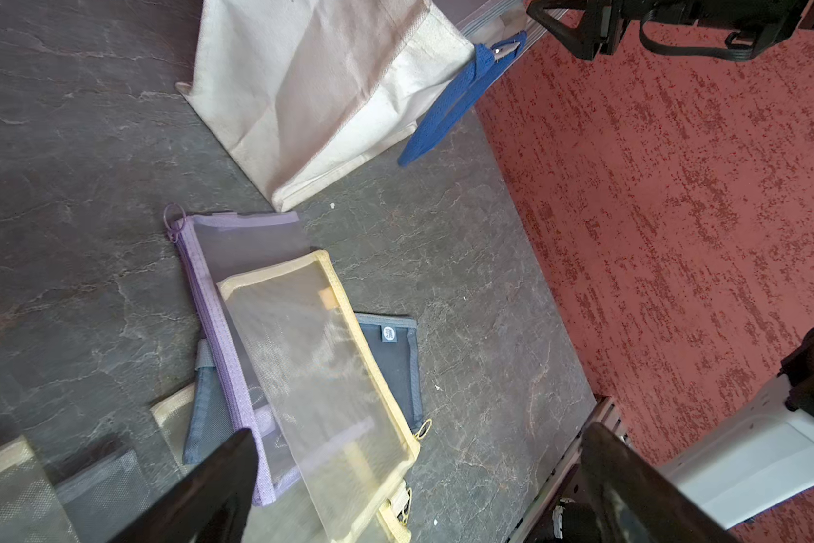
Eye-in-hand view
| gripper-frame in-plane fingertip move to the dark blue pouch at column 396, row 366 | Left by 28mm, then down by 191mm |
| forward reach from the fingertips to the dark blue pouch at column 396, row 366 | 224mm |
